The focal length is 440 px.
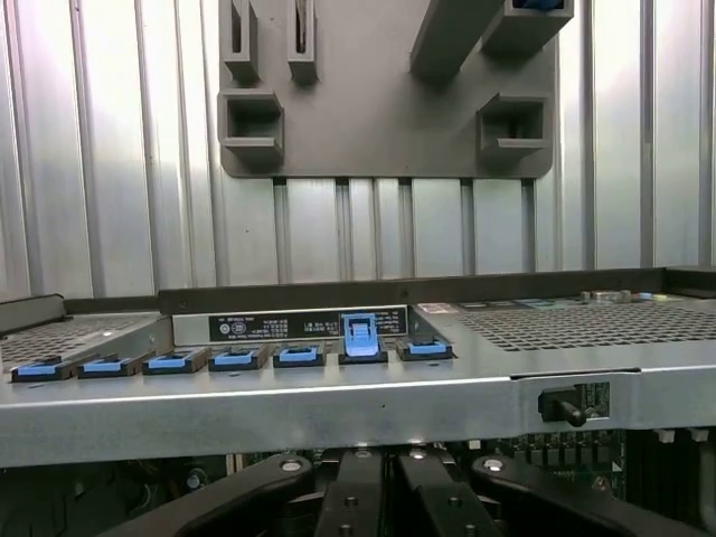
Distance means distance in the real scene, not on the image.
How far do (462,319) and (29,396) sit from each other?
170 millimetres

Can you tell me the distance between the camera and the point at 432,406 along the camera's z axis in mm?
117

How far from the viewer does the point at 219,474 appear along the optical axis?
26.5 centimetres

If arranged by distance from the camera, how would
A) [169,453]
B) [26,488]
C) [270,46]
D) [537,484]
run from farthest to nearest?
[270,46] → [26,488] → [169,453] → [537,484]

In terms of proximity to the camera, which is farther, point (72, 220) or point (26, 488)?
point (72, 220)

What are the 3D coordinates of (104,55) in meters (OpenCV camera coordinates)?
(-0.157, -0.136, 0.271)

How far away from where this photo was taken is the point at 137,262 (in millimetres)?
276

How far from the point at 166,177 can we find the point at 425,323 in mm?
186

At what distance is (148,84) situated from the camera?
273 mm

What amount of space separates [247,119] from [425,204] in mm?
119

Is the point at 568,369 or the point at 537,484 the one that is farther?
the point at 568,369

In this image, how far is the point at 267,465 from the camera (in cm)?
10.2

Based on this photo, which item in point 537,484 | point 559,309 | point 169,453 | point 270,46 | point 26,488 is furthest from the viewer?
point 270,46

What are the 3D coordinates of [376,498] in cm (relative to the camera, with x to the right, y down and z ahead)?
(0.4, 4.4, 8.5)

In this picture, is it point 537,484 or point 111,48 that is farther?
point 111,48

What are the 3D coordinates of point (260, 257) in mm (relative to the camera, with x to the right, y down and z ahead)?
(-61, -10, 279)

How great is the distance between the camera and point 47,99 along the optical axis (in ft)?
0.89

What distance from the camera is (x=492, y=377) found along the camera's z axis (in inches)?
4.63

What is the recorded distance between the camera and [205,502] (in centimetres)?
8.4

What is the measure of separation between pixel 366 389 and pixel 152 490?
175 millimetres

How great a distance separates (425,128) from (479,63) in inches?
2.08

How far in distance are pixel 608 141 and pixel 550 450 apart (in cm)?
19.9

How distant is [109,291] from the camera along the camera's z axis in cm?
27.6
